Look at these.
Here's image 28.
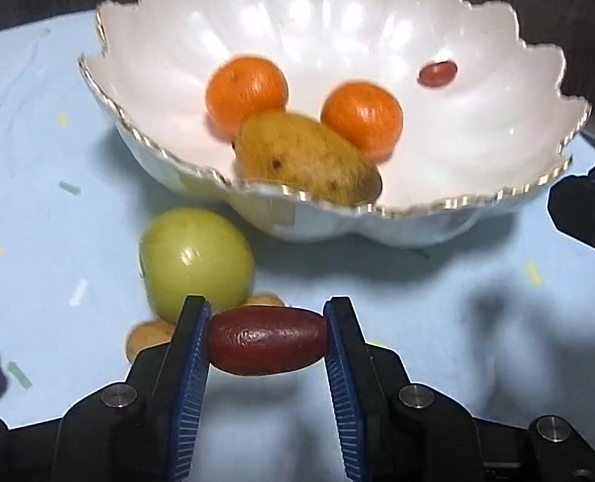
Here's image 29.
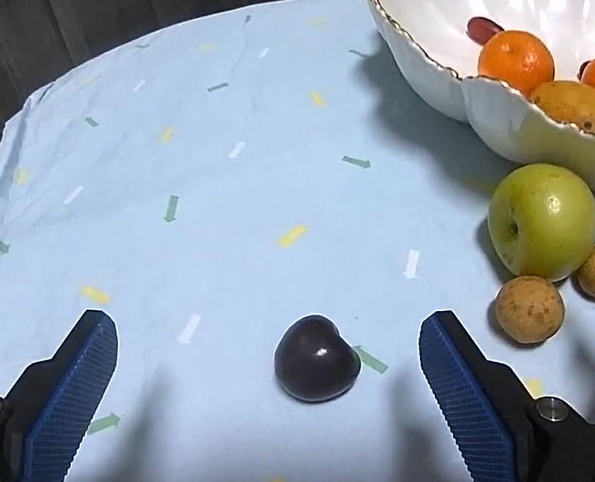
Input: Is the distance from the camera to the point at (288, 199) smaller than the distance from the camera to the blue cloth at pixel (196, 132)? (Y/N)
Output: Y
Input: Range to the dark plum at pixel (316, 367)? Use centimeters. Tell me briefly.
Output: 14.7 cm or so.
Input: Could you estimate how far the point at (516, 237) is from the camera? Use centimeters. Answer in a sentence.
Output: It's roughly 16.8 cm from the lens.
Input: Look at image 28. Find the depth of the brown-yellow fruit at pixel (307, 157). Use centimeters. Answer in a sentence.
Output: That's 20.2 cm.
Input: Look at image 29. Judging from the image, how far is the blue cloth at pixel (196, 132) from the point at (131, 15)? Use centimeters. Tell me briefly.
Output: approx 24.6 cm
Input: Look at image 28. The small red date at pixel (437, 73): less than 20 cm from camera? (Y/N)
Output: N
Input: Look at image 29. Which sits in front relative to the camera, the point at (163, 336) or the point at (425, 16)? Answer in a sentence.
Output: The point at (163, 336) sits closer.
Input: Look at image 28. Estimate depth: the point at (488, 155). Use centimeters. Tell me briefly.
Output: Around 25.5 cm.
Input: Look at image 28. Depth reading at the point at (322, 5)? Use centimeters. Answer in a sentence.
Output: I'd say 33.4 cm.
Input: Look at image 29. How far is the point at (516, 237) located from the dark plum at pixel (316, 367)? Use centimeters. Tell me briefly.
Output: Straight line: 9.2 cm.
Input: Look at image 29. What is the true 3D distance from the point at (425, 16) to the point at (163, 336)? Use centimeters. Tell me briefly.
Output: 26.1 cm
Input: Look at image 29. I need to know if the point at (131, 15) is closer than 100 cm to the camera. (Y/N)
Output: Y
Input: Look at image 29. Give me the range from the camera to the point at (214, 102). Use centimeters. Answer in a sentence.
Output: Its depth is about 28.6 cm.
